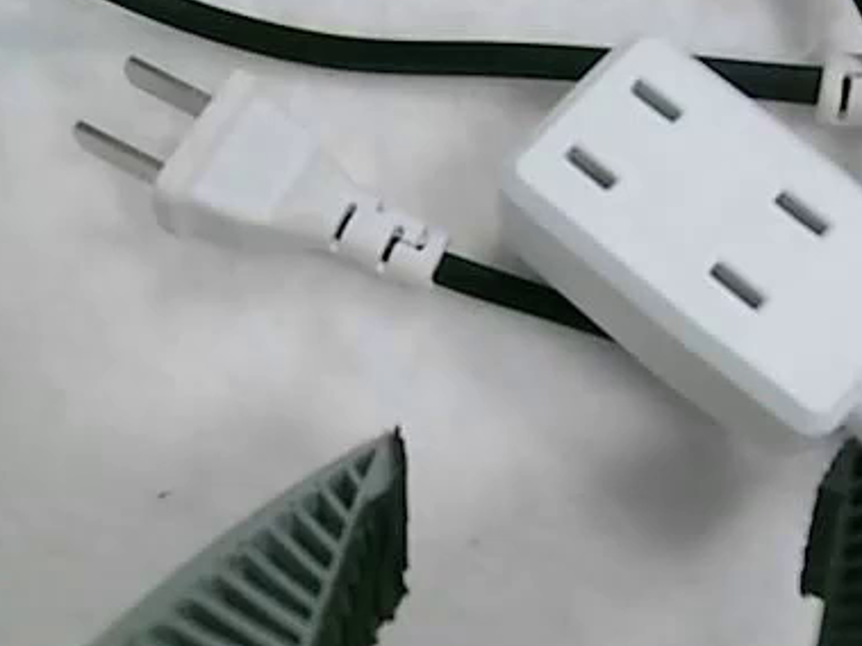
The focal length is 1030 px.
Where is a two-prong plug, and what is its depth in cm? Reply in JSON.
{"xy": [251, 164], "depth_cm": 13.0}
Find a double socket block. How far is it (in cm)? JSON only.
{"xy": [719, 237], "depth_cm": 11.0}
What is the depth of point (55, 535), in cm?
13.9
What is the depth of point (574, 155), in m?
0.114
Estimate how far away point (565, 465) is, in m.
0.131
